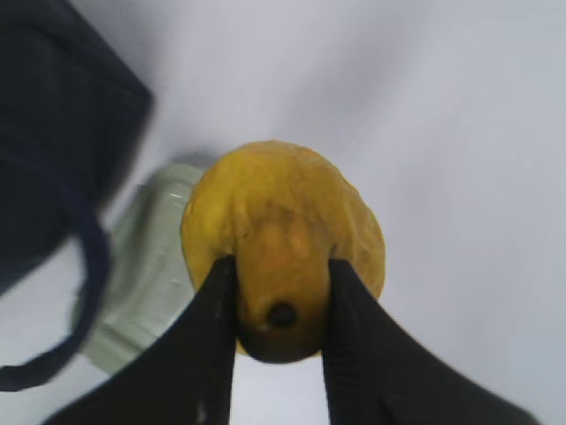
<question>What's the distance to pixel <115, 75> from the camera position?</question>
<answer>about 342 millimeters</answer>
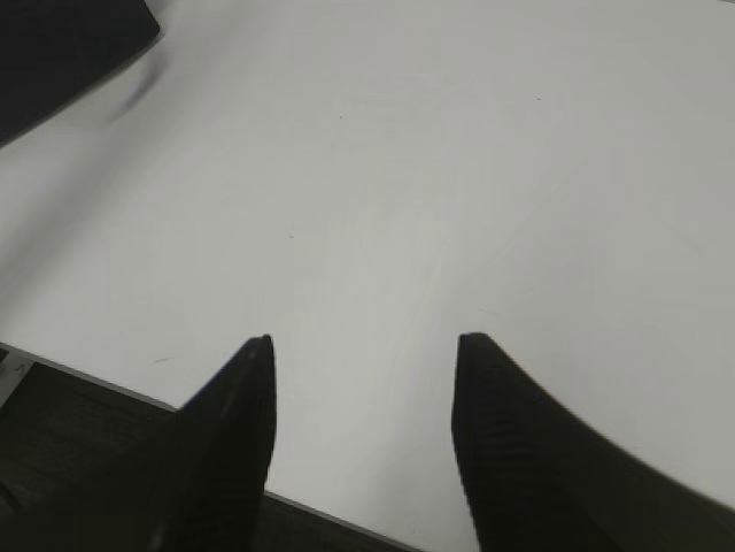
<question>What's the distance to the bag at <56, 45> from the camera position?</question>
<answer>about 491 millimeters</answer>
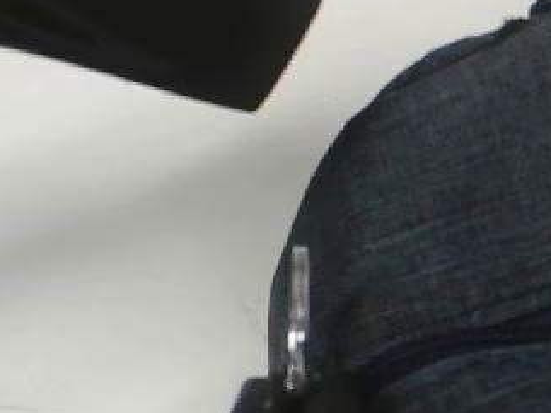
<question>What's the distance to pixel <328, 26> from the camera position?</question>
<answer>about 479 millimeters</answer>
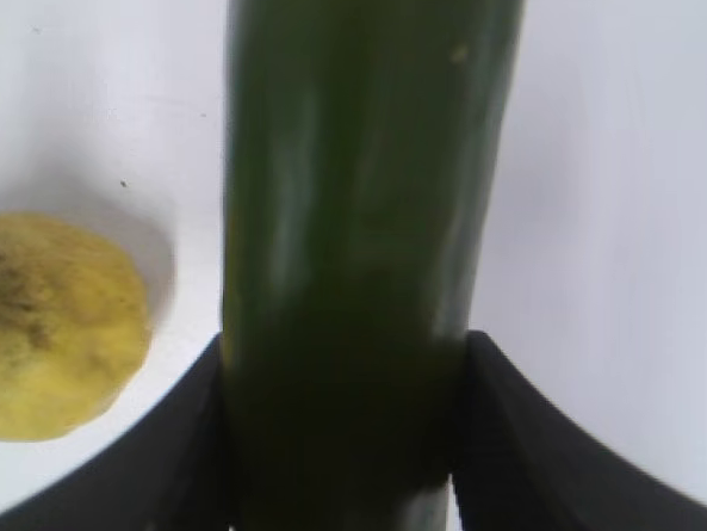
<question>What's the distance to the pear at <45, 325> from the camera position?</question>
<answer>about 160 millimeters</answer>
